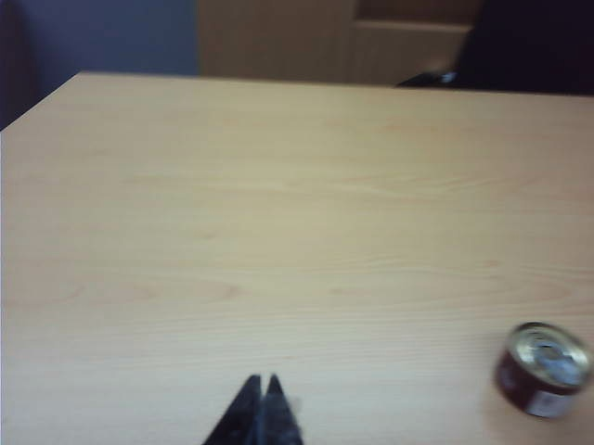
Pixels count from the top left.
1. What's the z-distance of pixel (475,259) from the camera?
43 cm
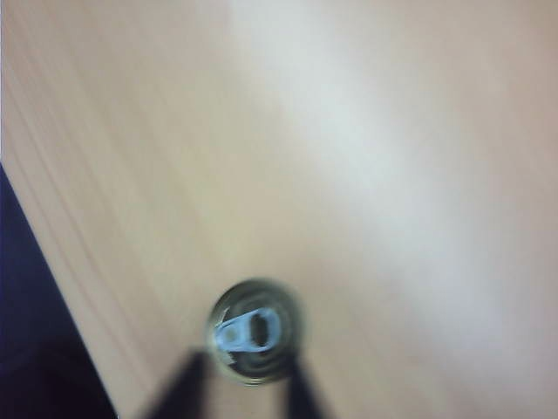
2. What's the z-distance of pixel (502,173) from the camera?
33 cm
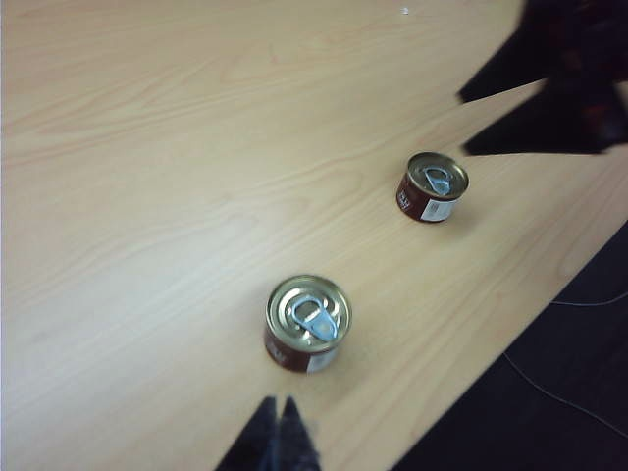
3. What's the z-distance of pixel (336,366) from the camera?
30 cm
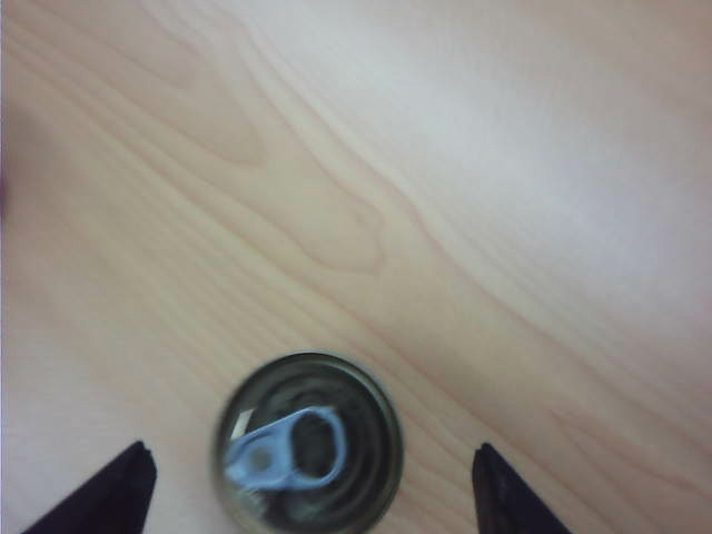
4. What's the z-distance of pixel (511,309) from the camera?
20 cm
